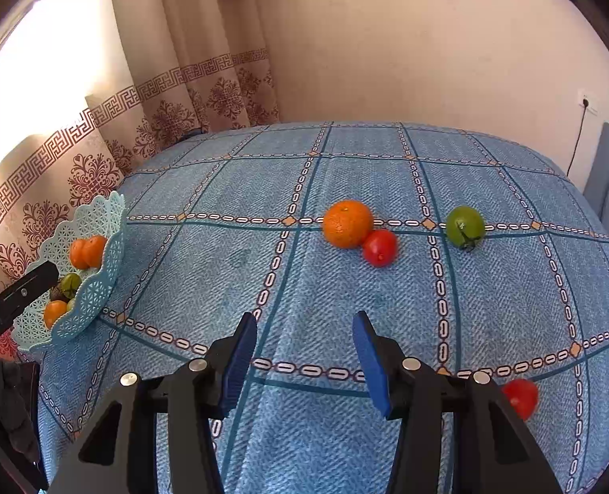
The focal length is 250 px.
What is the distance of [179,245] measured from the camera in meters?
0.218

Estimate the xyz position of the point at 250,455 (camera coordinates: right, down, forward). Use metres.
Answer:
(-0.030, 0.115, 0.097)

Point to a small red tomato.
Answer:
[380,247]

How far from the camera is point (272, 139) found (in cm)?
36.4

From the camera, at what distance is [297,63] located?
2.622ft

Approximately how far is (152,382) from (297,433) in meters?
0.084

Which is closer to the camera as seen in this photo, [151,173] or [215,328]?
[215,328]

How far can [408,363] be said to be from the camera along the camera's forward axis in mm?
74

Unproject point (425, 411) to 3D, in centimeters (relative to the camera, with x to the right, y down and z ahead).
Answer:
(3.4, 4.6, 5.2)

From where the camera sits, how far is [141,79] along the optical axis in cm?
39.1

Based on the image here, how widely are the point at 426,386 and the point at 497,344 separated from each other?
0.343 feet

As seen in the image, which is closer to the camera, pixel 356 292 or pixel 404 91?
pixel 356 292

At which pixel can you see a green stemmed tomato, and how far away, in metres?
[465,227], 0.157 metres

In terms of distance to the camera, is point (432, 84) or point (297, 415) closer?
point (297, 415)

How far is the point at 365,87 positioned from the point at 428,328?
982 mm

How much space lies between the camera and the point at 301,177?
0.266 meters

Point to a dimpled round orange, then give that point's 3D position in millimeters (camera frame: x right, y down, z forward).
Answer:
(347, 223), at (31, -17, 173)

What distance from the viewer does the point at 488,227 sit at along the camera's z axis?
179 mm

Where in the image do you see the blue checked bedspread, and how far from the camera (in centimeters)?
(266, 271), 18.7 centimeters

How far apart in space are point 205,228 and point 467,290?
0.772 feet

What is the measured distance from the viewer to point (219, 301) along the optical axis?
0.173 m
